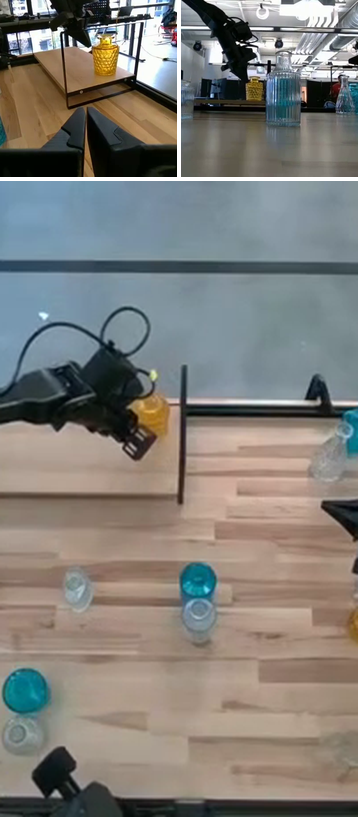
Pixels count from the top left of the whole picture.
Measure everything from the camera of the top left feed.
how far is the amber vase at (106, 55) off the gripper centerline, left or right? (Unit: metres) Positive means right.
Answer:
0.084
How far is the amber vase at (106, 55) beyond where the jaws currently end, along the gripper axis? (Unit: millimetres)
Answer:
338
